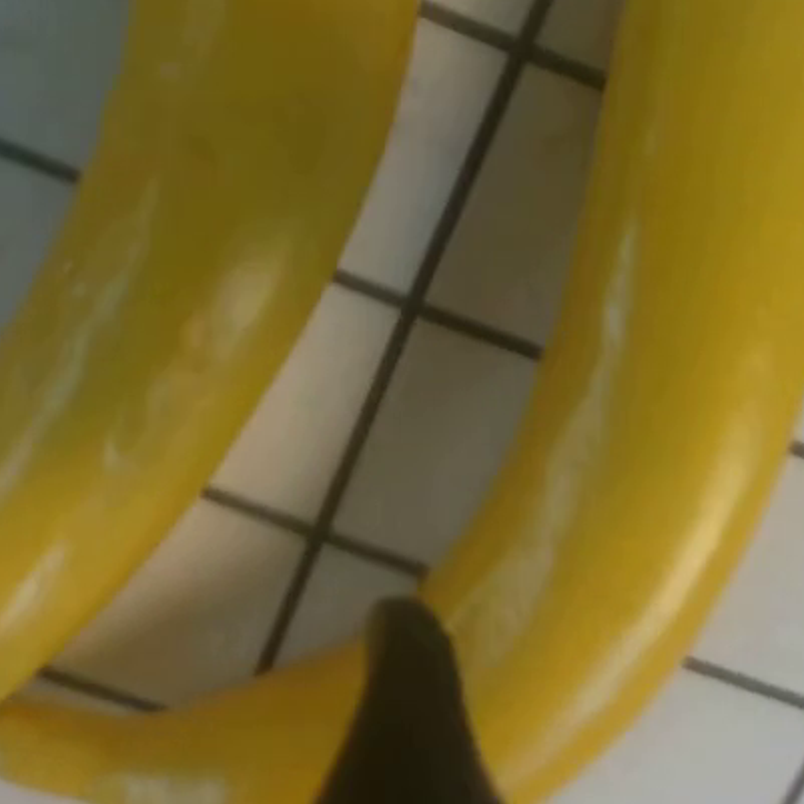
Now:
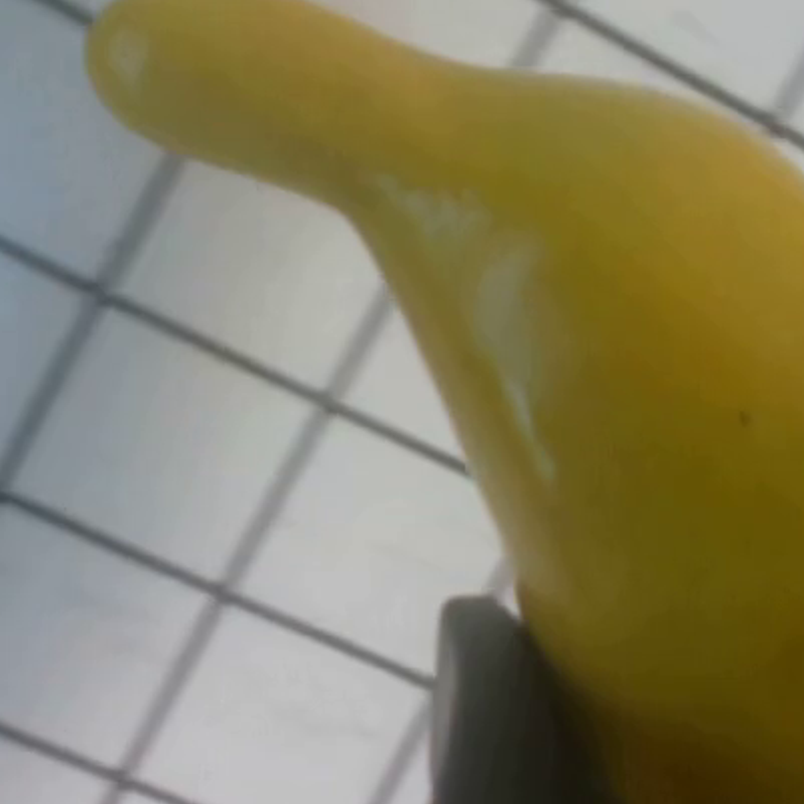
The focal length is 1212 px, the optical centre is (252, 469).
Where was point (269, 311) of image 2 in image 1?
out of view
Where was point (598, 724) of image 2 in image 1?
on the gripper
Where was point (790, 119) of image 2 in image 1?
out of view
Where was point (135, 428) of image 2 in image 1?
out of view
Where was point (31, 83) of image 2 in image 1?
out of view
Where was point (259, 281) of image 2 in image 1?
out of view
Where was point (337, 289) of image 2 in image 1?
out of view
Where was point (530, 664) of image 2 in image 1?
on the gripper
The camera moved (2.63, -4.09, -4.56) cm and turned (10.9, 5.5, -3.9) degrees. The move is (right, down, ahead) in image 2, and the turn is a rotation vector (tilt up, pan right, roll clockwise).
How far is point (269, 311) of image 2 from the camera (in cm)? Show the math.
Match in image 1: out of view, so can't triangulate
Depth ≈ 24.2 cm
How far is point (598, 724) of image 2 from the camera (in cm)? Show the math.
Match in image 1: it moves with the camera, so can't triangulate
Depth ≈ 10.5 cm
